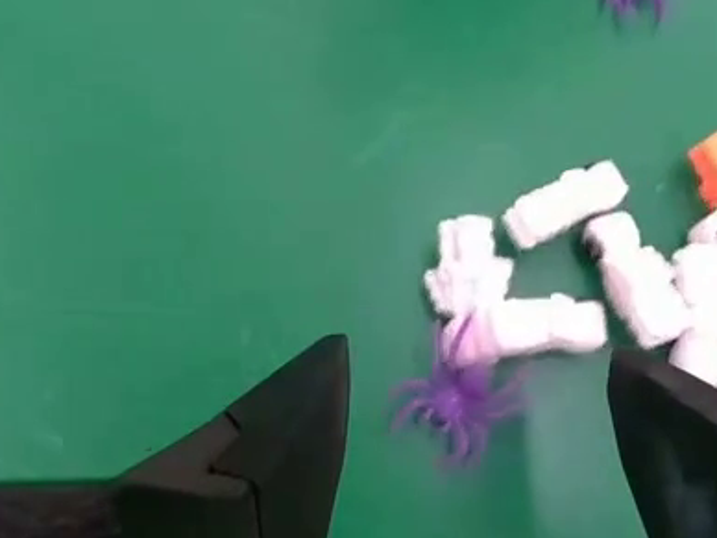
Operator: Which has the larger depth value, the spot at <533, 71> or the spot at <448, 396>? Use a full sentence.
Robot: Out of the spot at <533, 71> and the spot at <448, 396>, the one further from the camera is the spot at <533, 71>.
Operator: Which is the closer of the two, the spot at <662, 365> or the spot at <152, 431>? Use a full sentence.
Robot: Of the two, the spot at <662, 365> and the spot at <152, 431>, the one nearest the camera is the spot at <662, 365>.
Operator: Depth order question: does the spot at <215, 161> come after the spot at <638, 461> going away from the camera? Reply YES or NO.
Robot: YES
Operator: Tell me the distance between the spot at <215, 161> and the spot at <638, 461>. Give it in centimetres. Use a full sentence.
Robot: The 3D distance between the spot at <215, 161> and the spot at <638, 461> comes to 12.8 cm.
Operator: Checking: how far is the spot at <703, 69> from my camera right now? Give it in centimetres. Use a full sentence.
Robot: The spot at <703, 69> is at a depth of 18.3 cm.
Operator: Please compute the straight-line distance between the spot at <662, 365> and the spot at <703, 69>. Give it in centimetres. Use a full sentence.
Robot: Going straight from the spot at <662, 365> to the spot at <703, 69> covers 14.1 cm.
